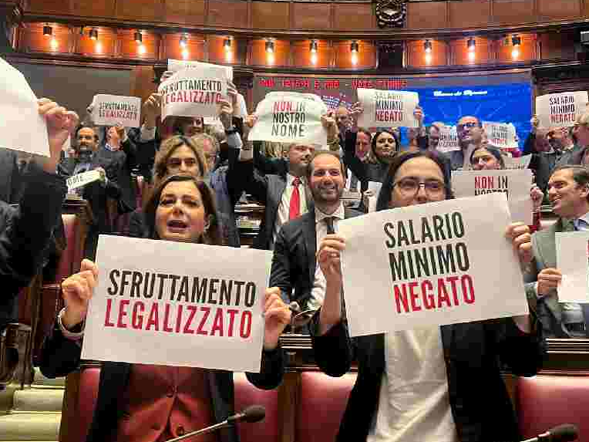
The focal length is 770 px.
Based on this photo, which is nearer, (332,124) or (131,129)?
(332,124)

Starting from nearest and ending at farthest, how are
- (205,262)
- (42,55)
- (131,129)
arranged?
(205,262)
(131,129)
(42,55)

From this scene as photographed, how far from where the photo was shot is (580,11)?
1114cm

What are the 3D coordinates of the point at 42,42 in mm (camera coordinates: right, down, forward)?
(-3840, -2716, 11890)

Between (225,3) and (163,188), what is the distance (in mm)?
10302

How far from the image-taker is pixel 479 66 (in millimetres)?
11626

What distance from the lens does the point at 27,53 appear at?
11755 mm

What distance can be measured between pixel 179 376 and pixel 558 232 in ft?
5.18

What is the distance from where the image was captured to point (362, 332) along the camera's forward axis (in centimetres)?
183

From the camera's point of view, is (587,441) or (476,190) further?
(476,190)

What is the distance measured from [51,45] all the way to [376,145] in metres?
8.08

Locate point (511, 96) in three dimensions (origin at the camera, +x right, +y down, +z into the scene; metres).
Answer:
(3.29, -1.89, 11.51)

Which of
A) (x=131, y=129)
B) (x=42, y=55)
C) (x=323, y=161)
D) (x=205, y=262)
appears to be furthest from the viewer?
(x=42, y=55)

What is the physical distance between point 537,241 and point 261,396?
4.70ft

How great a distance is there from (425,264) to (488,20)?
10532 mm

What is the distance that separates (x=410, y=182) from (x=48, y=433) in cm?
213

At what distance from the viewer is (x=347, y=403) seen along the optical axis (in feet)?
6.83

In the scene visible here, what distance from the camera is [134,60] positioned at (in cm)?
1189

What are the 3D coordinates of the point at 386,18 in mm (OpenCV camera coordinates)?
(1431, -3138, 11848)

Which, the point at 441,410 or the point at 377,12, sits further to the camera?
the point at 377,12

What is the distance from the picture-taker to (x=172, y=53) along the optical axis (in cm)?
1190

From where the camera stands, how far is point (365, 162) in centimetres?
566

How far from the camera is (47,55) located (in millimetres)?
11835
